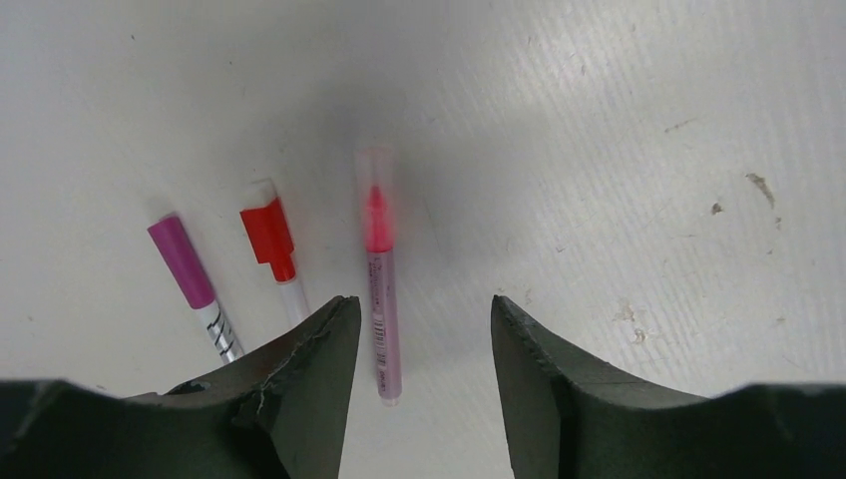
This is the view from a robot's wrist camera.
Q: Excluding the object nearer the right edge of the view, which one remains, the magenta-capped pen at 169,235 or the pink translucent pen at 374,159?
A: The magenta-capped pen
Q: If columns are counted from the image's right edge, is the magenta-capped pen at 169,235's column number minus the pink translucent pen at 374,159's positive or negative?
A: Positive
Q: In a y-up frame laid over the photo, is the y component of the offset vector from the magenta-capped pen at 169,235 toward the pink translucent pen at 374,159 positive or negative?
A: Positive
